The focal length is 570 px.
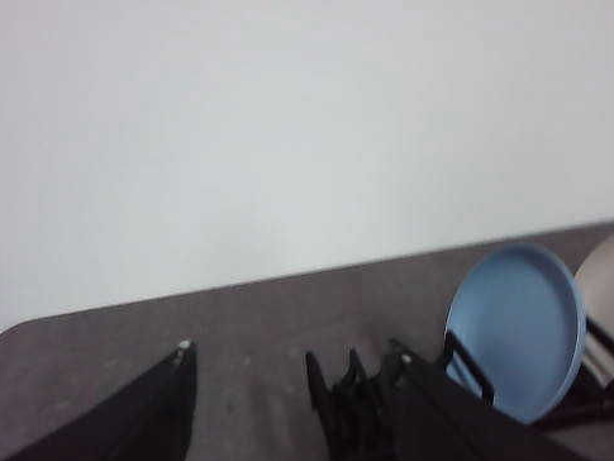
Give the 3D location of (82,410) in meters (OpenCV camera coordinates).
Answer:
(-0.278, 0.225, 0.705)

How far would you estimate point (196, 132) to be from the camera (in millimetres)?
827

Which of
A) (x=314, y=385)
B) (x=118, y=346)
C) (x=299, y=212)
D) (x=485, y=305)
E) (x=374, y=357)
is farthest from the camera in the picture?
(x=299, y=212)

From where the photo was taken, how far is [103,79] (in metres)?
0.776

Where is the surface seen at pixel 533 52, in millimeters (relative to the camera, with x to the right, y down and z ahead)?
(332, -261, 866)

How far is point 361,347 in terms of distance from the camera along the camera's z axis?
770 millimetres

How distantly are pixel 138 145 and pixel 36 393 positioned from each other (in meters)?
0.362

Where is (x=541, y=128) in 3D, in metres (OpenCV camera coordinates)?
(0.366, -0.160, 0.920)

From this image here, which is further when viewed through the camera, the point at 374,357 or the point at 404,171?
the point at 404,171

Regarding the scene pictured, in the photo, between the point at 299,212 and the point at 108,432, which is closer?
the point at 108,432

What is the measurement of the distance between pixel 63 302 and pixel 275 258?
34.1 centimetres

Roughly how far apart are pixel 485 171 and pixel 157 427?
902 millimetres

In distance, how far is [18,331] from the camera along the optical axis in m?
0.870

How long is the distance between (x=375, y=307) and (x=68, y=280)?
1.551 feet

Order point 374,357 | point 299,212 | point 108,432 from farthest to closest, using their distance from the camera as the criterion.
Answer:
1. point 299,212
2. point 374,357
3. point 108,432

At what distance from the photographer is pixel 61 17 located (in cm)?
73.9

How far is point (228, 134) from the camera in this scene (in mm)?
836

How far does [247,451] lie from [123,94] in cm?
49.5

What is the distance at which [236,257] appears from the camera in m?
0.922

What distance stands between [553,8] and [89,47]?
649mm

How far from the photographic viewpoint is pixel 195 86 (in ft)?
2.629

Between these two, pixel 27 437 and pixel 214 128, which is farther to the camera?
pixel 214 128

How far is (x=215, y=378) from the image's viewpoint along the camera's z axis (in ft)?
2.429
